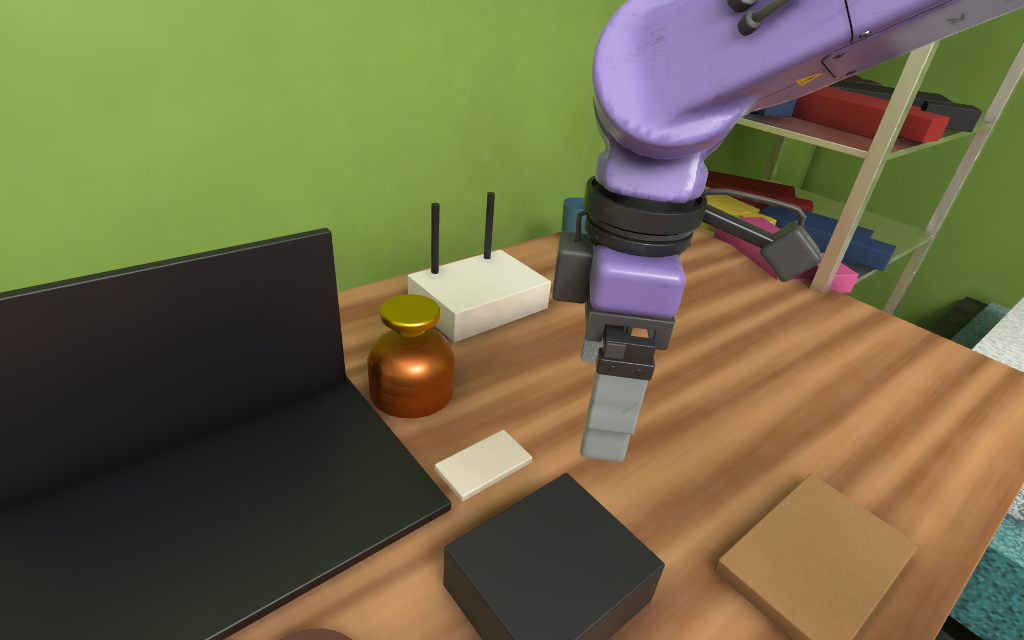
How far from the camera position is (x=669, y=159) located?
0.293 meters

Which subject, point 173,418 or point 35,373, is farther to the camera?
point 173,418

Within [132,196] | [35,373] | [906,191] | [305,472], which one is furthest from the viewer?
[906,191]

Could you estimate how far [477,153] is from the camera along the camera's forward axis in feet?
3.558

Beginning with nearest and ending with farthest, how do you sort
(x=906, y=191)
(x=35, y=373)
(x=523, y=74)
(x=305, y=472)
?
(x=35, y=373)
(x=305, y=472)
(x=523, y=74)
(x=906, y=191)

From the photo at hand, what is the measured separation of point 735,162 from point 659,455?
136.8cm

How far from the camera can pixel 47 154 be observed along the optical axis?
678 millimetres

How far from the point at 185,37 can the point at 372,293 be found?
412 mm

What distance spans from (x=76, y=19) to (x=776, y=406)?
3.176 feet

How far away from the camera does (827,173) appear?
6.655 ft

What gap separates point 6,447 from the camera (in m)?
0.475

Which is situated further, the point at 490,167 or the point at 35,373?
the point at 490,167

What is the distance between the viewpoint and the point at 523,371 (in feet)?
2.445

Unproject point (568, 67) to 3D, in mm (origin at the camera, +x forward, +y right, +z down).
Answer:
(1127, 115, -513)

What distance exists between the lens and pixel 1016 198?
164.5 centimetres

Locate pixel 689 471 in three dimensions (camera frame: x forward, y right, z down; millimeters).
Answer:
(618, 198, 169)

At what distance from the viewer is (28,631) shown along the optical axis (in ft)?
1.356

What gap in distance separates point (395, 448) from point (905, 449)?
0.612 meters

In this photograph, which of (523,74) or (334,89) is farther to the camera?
(523,74)

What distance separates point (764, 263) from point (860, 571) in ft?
2.225

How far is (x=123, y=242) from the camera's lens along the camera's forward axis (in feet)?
2.537

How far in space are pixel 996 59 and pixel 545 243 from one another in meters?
1.536

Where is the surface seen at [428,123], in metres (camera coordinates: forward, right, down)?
(0.986, -0.148, -0.349)
